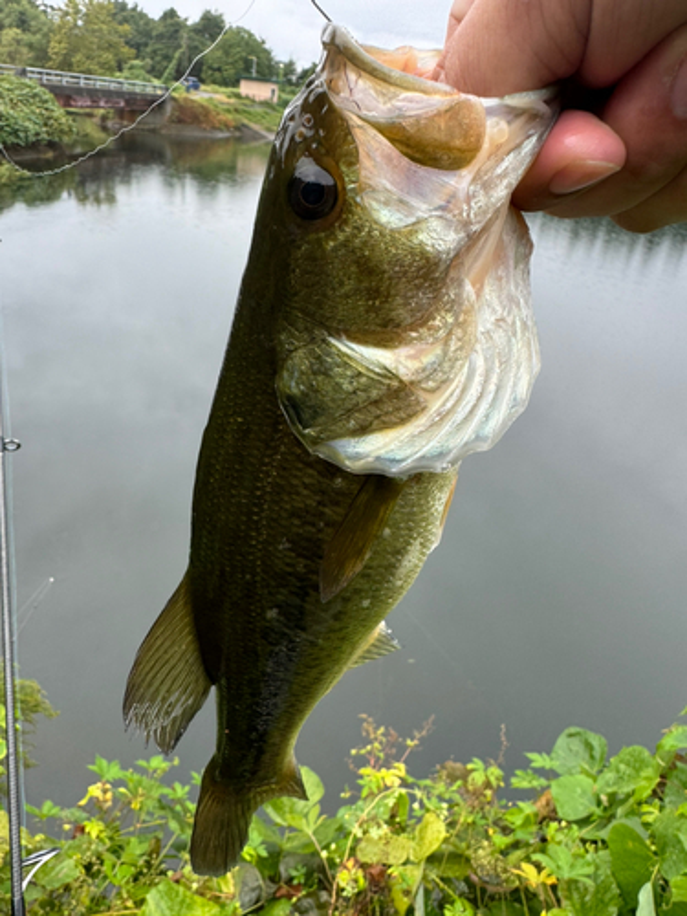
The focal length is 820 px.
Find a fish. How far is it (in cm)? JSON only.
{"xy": [345, 405], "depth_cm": 23.1}
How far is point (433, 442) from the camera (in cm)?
22.8
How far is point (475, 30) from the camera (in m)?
0.207
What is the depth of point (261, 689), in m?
0.294
